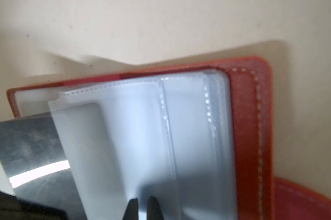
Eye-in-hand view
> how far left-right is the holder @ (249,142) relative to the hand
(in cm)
right by 3.9 centimetres
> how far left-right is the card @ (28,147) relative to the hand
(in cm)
left by 6.1 centimetres
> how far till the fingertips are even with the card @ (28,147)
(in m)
0.019 metres
